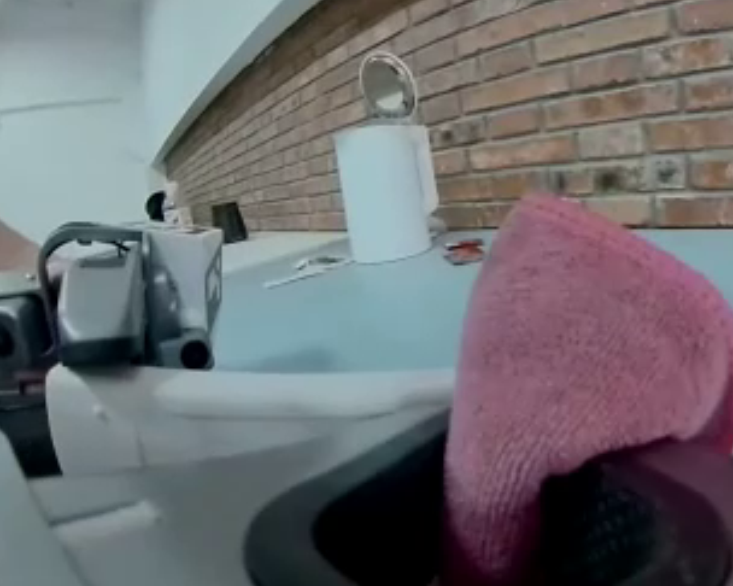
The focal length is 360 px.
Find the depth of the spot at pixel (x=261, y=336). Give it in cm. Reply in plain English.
The camera sees the spot at pixel (x=261, y=336) at a depth of 40.1cm.

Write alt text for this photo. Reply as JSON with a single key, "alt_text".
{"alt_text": "A gripper's-eye view of a pink cloth in front of a pale blue surface, with a white jug-like container with its lid raised and a brick wall behind."}

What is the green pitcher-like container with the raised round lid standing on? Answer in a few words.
The container is white; it's on a light blue surface.

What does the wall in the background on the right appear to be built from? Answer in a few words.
Bricks

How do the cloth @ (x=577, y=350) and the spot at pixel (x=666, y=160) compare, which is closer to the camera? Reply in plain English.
In this photo, of the cloth @ (x=577, y=350) and the spot at pixel (x=666, y=160), the one closer to the camera is the cloth @ (x=577, y=350).

